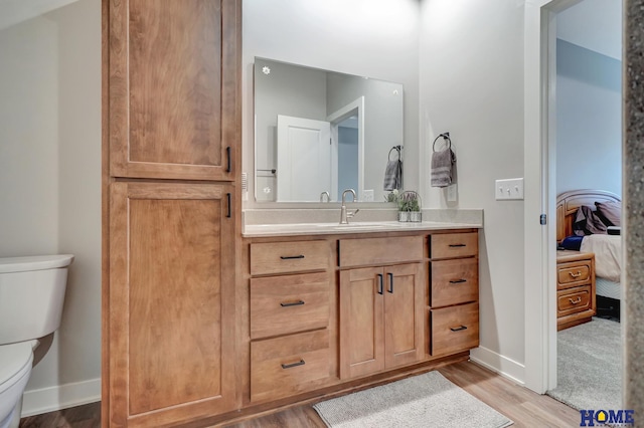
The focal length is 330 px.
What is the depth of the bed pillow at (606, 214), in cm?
350.6
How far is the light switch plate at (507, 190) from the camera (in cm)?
188.9
